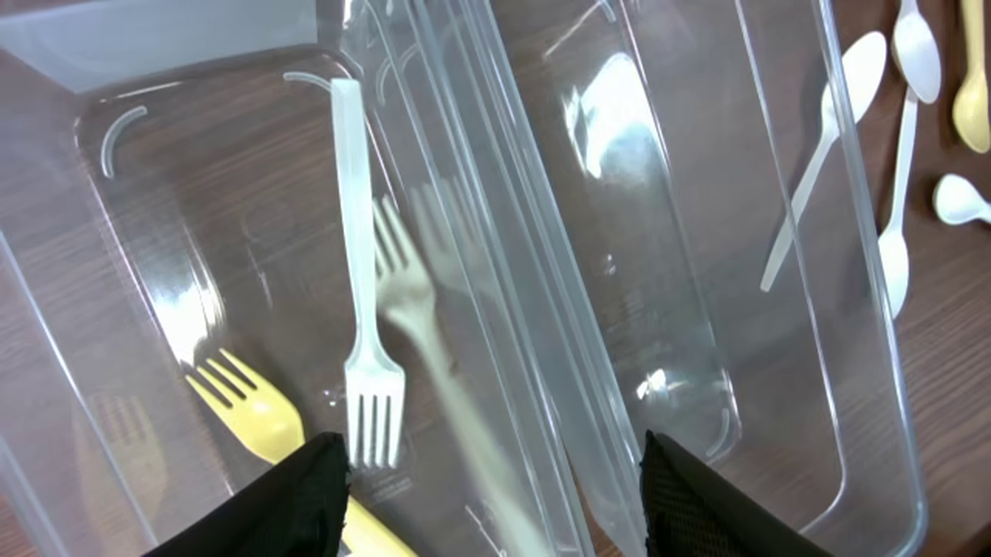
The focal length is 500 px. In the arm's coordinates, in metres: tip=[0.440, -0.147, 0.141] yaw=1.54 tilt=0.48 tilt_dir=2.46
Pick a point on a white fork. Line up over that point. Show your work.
White fork: at (373, 373)
Where the gripper would land: (398, 326)
Offset right in the picture ~ -0.012 m
Offset up in the picture ~ -0.022 m
Picture right, in the arm's axes = (cos(yaw), sin(yaw)) = (cos(1.54), sin(1.54)) = (0.031, 1.000)
Picture up, in the arm's axes = (-sin(yaw), cos(yaw)) = (-1.000, 0.031)
Move = offset right * picture right + offset up * picture up = -0.012 * (0.031, 1.000) + (-0.022) * (-1.000, 0.031) = (0.022, -0.013) m
Target = tip + move = (0.440, -0.147) + (0.022, -0.013) = (0.462, -0.160) m
Length of the move = sqrt(0.022**2 + (-0.013)**2) = 0.026 m
Lined up already (within 0.02 m)? 0.026 >= 0.02, so no
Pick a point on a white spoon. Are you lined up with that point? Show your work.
White spoon: at (962, 206)
Where the gripper would land: (398, 326)
Offset right in the picture ~ 0.388 m
Offset up in the picture ~ 0.069 m
Picture right, in the arm's axes = (cos(yaw), sin(yaw)) = (cos(1.54), sin(1.54)) = (0.031, 1.000)
Picture up, in the arm's axes = (-sin(yaw), cos(yaw)) = (-1.000, 0.031)
Move = offset right * picture right + offset up * picture up = 0.388 * (0.031, 1.000) + 0.069 * (-1.000, 0.031) = (-0.057, 0.390) m
Target = tip + move = (0.440, -0.147) + (-0.057, 0.390) = (0.383, 0.243) m
Length of the move = sqrt((-0.057)**2 + 0.390**2) = 0.394 m
Lined up (within 0.02 m)? 0.394 >= 0.02, so no
